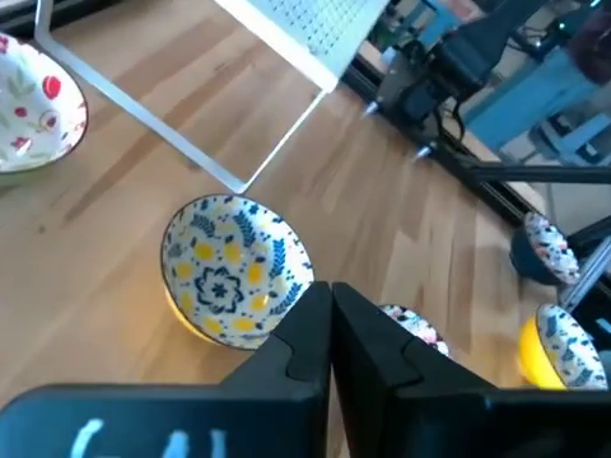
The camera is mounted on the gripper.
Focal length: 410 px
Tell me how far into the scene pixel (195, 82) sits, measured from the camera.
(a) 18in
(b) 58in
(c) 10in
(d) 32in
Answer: a
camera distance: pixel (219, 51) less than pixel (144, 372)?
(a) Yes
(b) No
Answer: b
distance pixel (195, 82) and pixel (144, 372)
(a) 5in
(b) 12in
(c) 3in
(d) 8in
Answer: b
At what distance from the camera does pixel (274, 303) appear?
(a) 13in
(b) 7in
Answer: a
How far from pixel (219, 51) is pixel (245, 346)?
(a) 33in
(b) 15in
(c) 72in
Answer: b
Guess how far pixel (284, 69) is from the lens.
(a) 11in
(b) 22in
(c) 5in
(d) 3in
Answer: b
